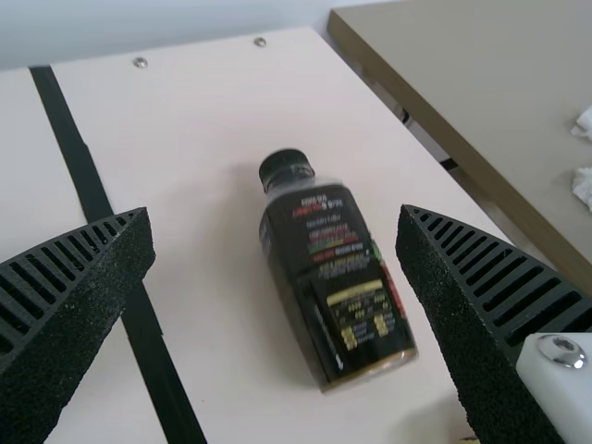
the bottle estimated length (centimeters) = 15.8
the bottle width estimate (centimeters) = 6.7
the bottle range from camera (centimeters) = 20.1
